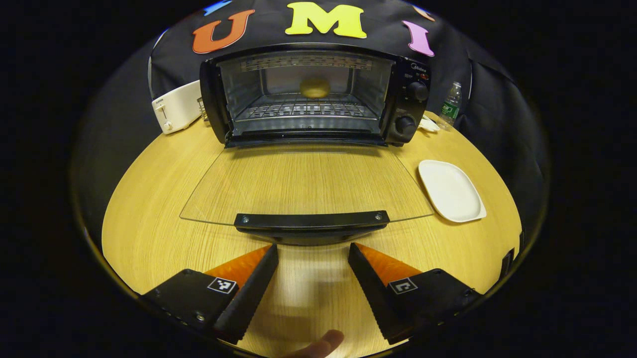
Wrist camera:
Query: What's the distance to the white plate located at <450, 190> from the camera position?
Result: About 192 mm.
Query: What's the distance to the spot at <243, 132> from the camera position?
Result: About 243 mm.
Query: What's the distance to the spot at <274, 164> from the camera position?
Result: About 238 mm.
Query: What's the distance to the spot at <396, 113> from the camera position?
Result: About 197 mm.
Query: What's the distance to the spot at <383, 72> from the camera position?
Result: About 169 mm.
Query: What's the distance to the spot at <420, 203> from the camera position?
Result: About 186 mm.
